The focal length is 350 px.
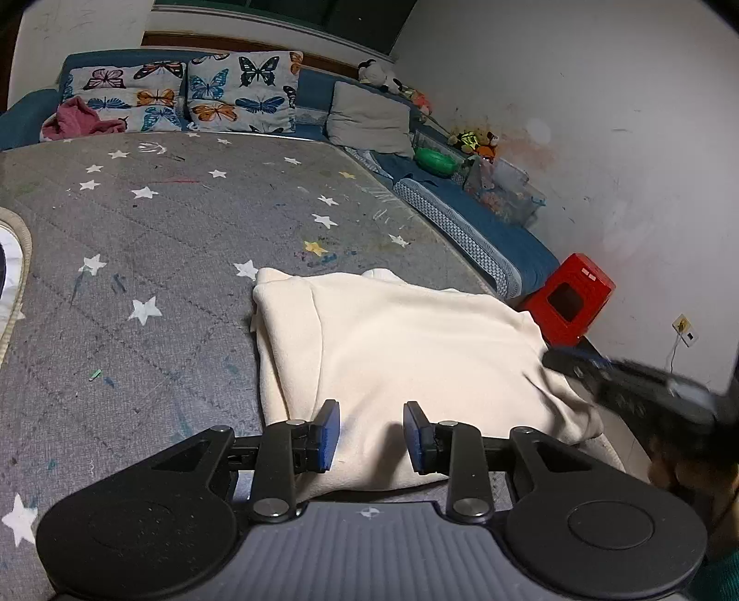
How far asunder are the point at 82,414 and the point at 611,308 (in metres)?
2.098

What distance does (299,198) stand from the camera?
36.6 centimetres

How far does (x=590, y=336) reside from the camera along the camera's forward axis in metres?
1.716

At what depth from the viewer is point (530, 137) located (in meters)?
1.736

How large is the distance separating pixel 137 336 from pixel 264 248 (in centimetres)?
13.8

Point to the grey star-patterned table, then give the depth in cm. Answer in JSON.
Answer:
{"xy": [162, 241], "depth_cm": 23.3}

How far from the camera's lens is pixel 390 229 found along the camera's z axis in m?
0.394

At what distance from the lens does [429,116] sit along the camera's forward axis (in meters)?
2.203

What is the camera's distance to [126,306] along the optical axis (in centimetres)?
17.9

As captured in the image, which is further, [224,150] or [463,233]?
[463,233]

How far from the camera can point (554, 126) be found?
5.228 feet

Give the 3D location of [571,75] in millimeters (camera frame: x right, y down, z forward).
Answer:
(1209, -1513, 1392)

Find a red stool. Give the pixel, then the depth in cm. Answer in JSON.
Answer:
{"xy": [573, 301], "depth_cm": 147.8}

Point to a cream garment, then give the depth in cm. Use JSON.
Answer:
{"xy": [407, 352], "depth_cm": 21.7}

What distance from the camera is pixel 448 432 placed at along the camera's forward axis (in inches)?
4.07

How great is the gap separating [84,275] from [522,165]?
2.229m

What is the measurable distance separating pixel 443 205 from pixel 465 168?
0.581 meters

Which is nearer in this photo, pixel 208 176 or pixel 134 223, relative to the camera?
pixel 134 223

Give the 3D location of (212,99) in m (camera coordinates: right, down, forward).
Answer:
(-0.762, -1.079, 1.251)

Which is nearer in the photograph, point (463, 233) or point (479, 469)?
point (479, 469)
